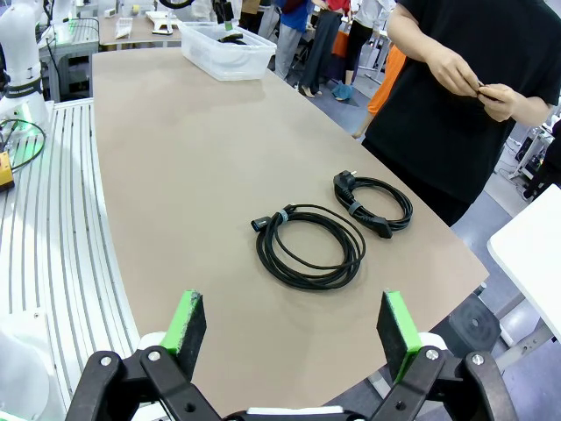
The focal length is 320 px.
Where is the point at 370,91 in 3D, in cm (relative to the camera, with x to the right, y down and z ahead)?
(126.6, -181.1, 419.0)

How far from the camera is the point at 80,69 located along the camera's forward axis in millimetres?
2334

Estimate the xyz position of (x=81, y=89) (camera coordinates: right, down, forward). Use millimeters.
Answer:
(-1707, -1084, 2149)

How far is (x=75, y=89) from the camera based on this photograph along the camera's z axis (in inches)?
83.97

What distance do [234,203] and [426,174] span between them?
49.3 centimetres

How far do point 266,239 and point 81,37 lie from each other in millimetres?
2058

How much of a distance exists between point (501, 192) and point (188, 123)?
3.756 meters

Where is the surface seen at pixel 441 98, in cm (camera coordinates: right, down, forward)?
(36.6, -27.4, 63.0)

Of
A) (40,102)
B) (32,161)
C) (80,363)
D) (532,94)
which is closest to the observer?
(80,363)

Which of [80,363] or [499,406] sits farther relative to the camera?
[80,363]

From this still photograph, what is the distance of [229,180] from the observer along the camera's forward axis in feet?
1.762

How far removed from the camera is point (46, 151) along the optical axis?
0.684m

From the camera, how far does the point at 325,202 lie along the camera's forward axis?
1.828ft

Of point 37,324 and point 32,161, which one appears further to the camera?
point 32,161

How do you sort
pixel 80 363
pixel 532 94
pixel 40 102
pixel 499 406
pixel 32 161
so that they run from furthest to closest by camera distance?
pixel 40 102 → pixel 32 161 → pixel 532 94 → pixel 80 363 → pixel 499 406

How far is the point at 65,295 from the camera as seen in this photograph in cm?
44.5

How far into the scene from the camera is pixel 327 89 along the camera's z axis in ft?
12.307

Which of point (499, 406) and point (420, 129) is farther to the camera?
point (420, 129)

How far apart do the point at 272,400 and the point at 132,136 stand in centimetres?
52.7

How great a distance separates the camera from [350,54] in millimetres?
3342

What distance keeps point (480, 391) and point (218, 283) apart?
345 millimetres

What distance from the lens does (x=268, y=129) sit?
0.704 metres

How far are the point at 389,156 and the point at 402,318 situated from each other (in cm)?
73.2
